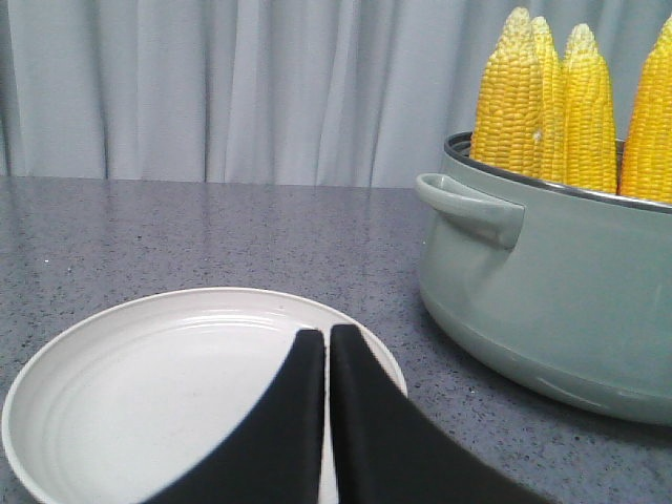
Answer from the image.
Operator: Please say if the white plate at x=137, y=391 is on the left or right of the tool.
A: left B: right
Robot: A
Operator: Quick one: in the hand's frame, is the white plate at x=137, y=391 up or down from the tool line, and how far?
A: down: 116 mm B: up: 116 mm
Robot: A
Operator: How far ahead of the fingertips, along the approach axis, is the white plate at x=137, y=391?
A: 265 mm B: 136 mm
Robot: B
